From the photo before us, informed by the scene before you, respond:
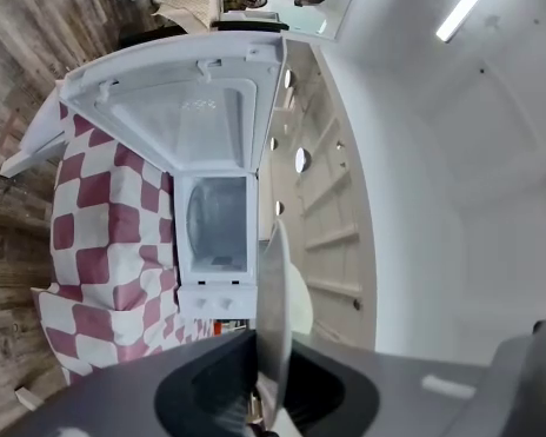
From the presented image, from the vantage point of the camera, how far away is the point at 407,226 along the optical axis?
172.0 cm

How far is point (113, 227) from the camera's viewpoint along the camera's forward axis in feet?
0.789

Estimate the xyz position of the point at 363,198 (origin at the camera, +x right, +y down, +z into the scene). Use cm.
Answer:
(93.6, -22.2, 178.3)

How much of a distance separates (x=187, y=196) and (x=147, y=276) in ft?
0.873

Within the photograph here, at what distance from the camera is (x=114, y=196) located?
0.824 ft

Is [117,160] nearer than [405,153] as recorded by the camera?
Yes

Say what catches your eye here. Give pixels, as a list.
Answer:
- plate (273, 295)

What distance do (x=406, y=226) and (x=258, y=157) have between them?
78.76 inches

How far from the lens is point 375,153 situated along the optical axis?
1883 mm

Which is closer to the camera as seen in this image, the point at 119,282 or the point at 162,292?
the point at 119,282

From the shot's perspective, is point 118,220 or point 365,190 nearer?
point 118,220

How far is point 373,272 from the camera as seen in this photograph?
1574 millimetres

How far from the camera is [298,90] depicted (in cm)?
447.8

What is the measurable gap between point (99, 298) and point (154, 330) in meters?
0.161

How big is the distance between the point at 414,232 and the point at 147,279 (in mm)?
2326

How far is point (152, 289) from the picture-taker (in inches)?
13.03

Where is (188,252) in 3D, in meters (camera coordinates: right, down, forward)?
(-0.255, 0.100, 0.494)

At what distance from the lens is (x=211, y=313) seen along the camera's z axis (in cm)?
46.6
